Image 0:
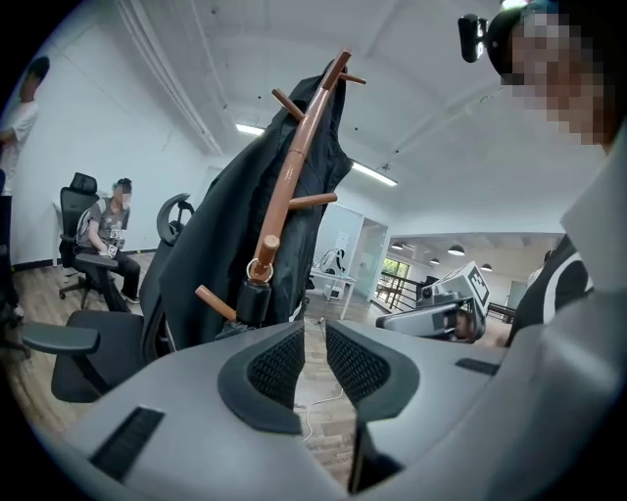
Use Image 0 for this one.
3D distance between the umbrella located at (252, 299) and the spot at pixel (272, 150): 0.26 meters.
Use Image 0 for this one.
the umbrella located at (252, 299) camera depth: 0.18 meters.
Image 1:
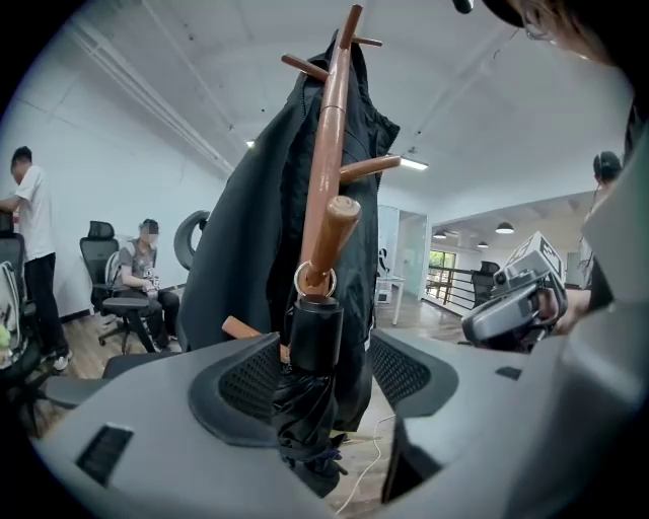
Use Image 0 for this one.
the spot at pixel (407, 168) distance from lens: 3.06 meters.
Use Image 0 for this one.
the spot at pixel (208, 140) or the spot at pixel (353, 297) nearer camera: The spot at pixel (208, 140).
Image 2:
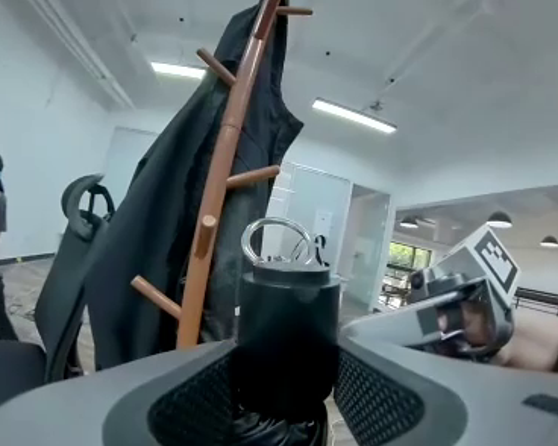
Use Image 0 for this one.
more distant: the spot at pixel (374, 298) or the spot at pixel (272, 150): The spot at pixel (374, 298).
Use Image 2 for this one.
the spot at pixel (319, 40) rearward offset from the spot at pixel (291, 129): 2.17 meters.
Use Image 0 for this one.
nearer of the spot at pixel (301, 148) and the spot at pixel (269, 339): The spot at pixel (269, 339).
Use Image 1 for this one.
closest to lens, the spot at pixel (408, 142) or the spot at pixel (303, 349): The spot at pixel (303, 349).
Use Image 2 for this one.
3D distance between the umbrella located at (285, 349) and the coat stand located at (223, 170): 0.31 meters.
